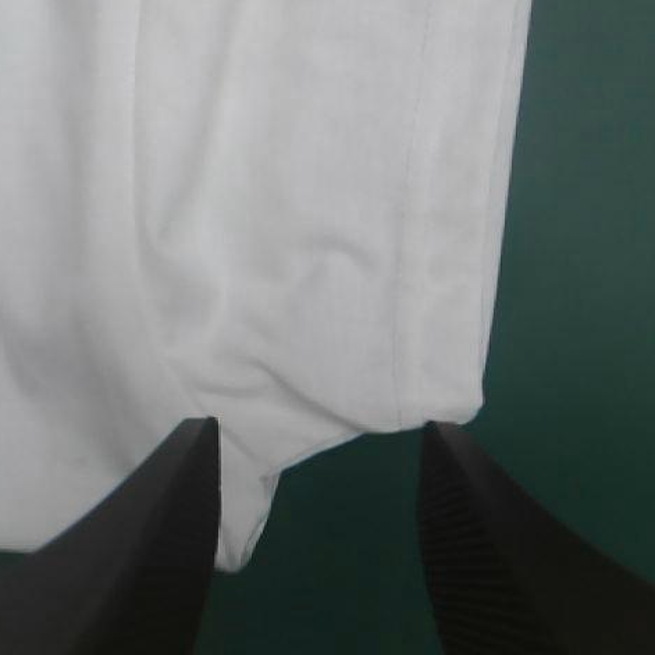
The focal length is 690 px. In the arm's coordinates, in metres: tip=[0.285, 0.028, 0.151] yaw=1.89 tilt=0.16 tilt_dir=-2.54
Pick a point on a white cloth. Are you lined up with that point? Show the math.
White cloth: at (160, 206)
Spot straight below the gripper: (327, 351)
Gap right in the image ≈ -0.046 m
Gap up in the image ≈ 0.039 m
Image right, in the arm's axes = (cos(yaw), sin(yaw)) = (cos(1.89), sin(1.89)) = (-0.314, 0.949)
Image up, in the arm's axes = (-sin(yaw), cos(yaw)) = (-0.949, -0.314)
Move = gap right · image right + gap up · image up = -0.046 · (-0.314, 0.949) + 0.039 · (-0.949, -0.314) = (-0.023, -0.056) m
Goal = tip + move = (0.285, 0.028) + (-0.023, -0.056) = (0.262, -0.028) m
Length of the move = √((-0.023)² + (-0.056)²) = 0.061 m
Lined up (within 0.02 m)? 0.061 ≥ 0.02, so no
